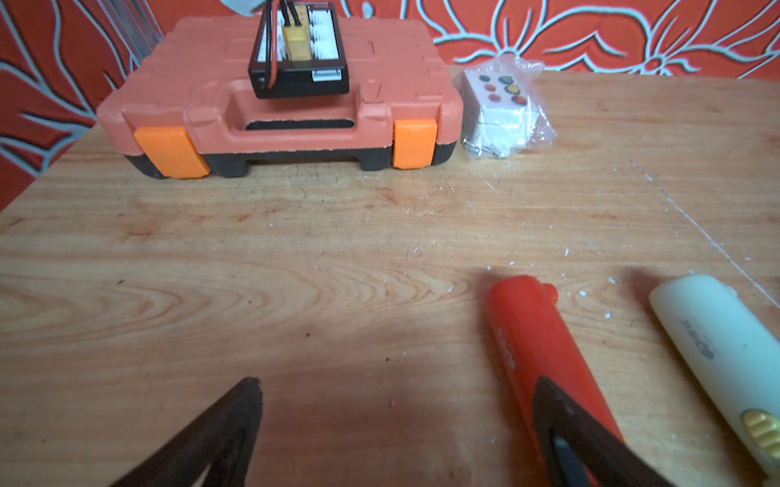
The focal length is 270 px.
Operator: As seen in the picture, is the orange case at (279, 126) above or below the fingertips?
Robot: above
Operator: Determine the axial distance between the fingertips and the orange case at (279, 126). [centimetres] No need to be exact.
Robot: 17 cm
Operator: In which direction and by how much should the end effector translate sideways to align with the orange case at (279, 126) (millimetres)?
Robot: 93 mm left
